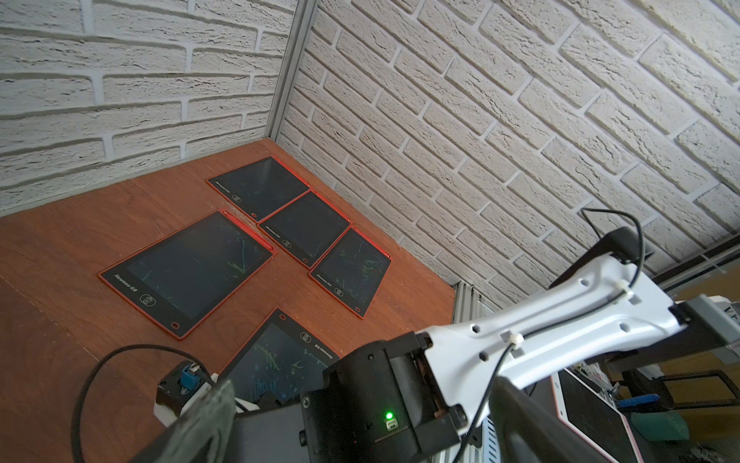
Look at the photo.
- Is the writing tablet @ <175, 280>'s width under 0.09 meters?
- No.
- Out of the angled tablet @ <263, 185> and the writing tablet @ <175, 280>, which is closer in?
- The writing tablet.
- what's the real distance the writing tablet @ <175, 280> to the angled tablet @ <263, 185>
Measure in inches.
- 11.4 inches.
